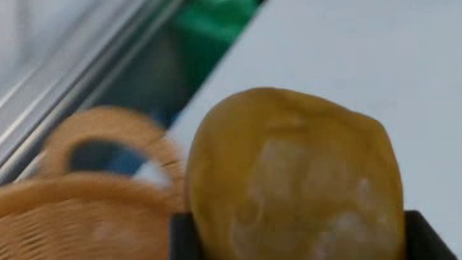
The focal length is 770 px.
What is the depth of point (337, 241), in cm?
15.4
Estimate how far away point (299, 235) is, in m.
0.154
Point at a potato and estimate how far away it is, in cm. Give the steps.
Pixel: (297, 217)
Opposite edges: (197, 230), (404, 230)
Size in pixels = 404 - 197 = 207 px
Physical size ≈ 4.2 cm
Distance = focal length * physical size / size in pixels = 770 * 4.2 / 207 = 15.6 cm
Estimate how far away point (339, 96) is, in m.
0.715
